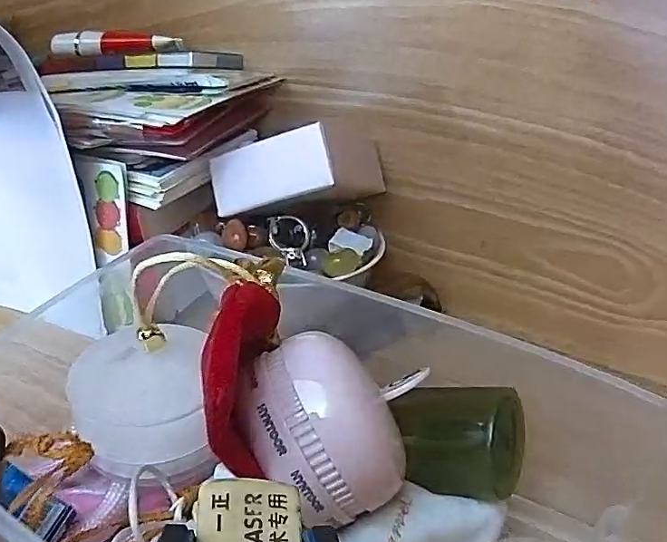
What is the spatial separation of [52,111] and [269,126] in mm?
144

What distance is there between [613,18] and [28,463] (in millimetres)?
331

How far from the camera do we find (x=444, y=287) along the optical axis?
13.72 inches

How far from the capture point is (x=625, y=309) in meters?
0.303

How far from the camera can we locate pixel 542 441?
210 mm

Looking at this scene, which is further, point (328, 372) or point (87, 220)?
point (87, 220)

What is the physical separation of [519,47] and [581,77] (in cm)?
3.5

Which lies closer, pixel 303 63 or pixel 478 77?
pixel 478 77

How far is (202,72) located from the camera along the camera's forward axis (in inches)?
11.39

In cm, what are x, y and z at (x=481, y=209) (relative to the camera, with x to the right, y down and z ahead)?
(8.7, -3.8, 32.1)

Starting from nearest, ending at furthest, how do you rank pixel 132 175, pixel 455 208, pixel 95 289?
pixel 95 289 < pixel 132 175 < pixel 455 208

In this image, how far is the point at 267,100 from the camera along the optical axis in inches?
13.36

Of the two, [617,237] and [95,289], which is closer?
[95,289]

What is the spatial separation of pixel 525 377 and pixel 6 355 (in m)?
0.205

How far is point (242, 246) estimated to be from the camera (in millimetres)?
292

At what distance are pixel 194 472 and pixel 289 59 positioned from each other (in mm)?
252

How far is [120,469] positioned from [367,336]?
0.114 metres

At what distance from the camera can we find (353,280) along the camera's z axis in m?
0.290

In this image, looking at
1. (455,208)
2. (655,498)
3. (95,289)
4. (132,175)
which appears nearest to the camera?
(655,498)

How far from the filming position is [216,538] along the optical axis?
0.110m

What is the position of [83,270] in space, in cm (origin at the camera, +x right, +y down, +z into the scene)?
(-14.0, -0.5, 29.7)

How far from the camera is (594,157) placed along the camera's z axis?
0.921ft

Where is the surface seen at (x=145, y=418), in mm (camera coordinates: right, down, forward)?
(-64, 49, 177)
